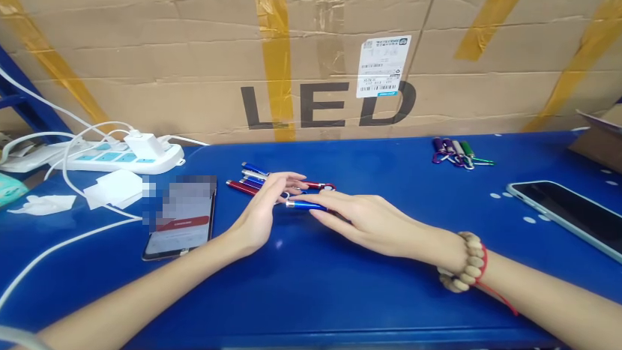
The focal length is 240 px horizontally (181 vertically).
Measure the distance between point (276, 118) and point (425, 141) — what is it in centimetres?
31.1

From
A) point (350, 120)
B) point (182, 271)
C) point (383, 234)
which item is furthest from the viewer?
point (350, 120)

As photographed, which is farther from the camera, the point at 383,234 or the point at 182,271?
the point at 383,234

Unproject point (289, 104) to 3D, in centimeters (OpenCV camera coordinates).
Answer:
(-4.2, -18.1, 43.7)

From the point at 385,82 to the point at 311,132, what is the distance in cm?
18.7

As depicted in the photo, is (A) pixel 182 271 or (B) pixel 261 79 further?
(B) pixel 261 79

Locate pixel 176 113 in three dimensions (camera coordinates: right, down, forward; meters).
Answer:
(-0.268, -0.161, 0.422)

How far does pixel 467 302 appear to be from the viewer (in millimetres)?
263

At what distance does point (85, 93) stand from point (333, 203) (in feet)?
1.652

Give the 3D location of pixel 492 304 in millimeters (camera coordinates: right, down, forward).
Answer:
(157, 146, 260)

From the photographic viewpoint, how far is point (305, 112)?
455 mm

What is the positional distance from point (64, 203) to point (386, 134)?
58.4 centimetres

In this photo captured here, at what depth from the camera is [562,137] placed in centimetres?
54.7

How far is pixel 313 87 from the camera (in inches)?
16.27

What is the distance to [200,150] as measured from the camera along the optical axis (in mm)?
485

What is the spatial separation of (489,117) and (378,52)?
310mm

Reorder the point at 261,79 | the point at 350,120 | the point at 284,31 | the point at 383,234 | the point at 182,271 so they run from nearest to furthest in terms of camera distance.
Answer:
the point at 182,271, the point at 383,234, the point at 284,31, the point at 261,79, the point at 350,120

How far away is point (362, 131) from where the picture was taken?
1.668ft

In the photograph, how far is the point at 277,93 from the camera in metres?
0.413

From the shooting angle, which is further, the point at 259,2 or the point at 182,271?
the point at 259,2

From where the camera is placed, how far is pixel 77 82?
13.48 inches

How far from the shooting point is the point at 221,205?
35.2 centimetres

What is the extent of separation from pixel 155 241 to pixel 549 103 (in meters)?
0.750
